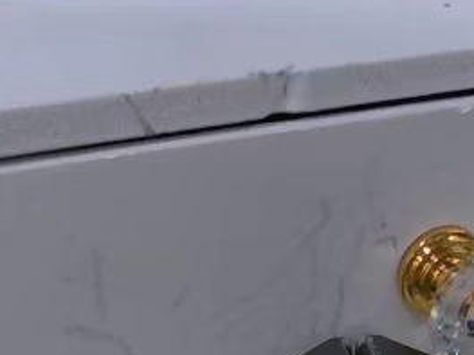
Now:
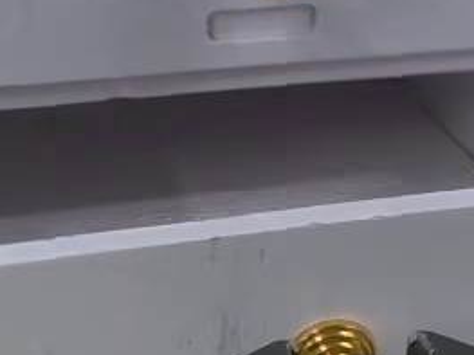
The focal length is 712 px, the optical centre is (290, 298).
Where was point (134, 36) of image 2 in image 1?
out of view
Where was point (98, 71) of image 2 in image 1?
out of view
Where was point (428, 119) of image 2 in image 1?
out of view
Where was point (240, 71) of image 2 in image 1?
out of view
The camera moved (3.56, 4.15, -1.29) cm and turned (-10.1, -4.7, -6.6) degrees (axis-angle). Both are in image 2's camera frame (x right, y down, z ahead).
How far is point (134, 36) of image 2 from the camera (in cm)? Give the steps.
In image 1: out of view, so can't triangulate
Estimated depth: about 11.7 cm
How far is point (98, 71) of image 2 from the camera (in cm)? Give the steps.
In image 1: out of view, so can't triangulate
Estimated depth: about 12.0 cm
